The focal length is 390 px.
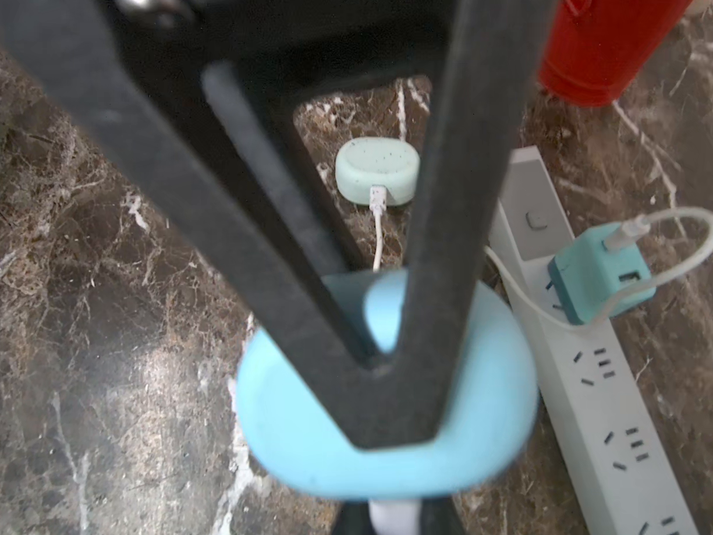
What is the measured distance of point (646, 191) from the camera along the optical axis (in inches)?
11.33

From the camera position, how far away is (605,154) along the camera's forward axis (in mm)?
299

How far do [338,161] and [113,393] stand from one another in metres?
0.185

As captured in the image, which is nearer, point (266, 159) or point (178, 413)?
point (266, 159)

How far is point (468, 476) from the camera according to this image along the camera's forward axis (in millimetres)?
70

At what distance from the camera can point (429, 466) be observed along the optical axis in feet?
0.232

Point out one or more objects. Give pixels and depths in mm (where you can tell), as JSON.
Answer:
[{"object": "pale green case", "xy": [378, 172], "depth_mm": 257}, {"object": "teal charger", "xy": [602, 280], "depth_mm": 184}, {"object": "white cable plug", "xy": [392, 525]}, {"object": "grey power strip", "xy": [618, 443], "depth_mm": 196}]

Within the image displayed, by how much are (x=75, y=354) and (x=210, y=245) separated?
24.3 centimetres

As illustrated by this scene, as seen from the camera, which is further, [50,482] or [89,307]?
[89,307]

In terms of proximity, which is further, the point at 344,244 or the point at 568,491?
the point at 568,491

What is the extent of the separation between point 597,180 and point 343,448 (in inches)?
12.04

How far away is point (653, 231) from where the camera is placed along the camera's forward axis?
10.86 inches

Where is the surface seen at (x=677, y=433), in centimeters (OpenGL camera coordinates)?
(20.4, -9.8, -22.6)

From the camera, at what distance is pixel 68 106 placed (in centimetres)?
4.7

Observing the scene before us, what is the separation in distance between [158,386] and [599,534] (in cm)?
25.9

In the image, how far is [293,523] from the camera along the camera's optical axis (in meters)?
0.212

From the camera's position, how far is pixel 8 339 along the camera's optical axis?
24.9cm

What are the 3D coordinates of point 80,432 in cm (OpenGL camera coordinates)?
(-15.1, -8.5, -23.0)
